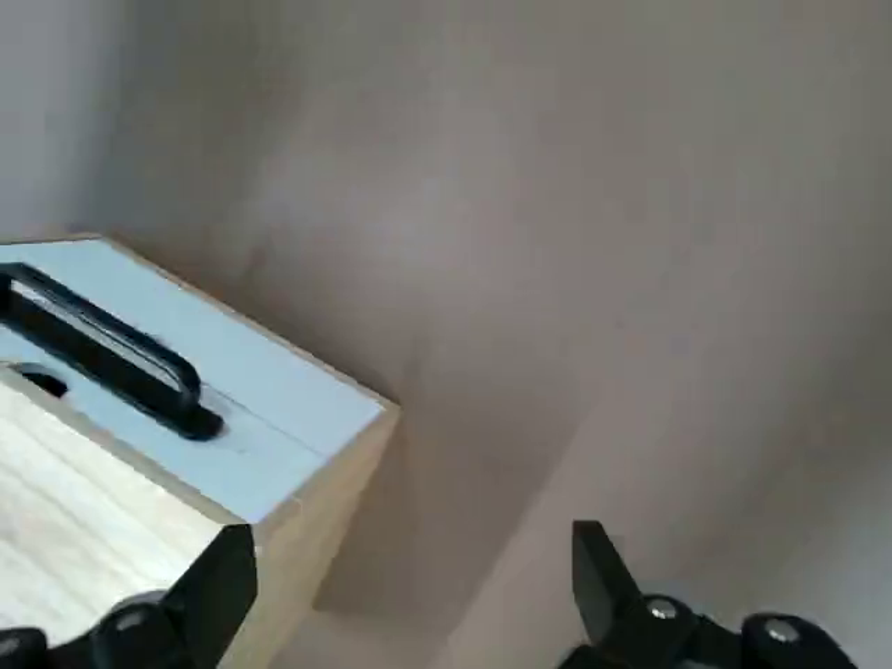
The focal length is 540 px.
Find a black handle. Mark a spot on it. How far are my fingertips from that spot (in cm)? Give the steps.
Where the fingertips would meet: at (418, 526), depth ≈ 15.6 cm
Black handle: at (174, 407), depth ≈ 32.6 cm
Forward = object depth − fingertip depth = 32.6 − 15.6 = 17.0 cm
Right of the fingertips ≈ -15.7 cm
Down from the fingertips ≈ -1.2 cm
Straight-line distance = √(forward² + right² + down²) = √(17.0² + (-15.7)² + (-1.2)²) = 23.2 cm
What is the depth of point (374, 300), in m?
0.45
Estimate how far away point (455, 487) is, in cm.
46.9
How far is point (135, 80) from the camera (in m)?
0.47
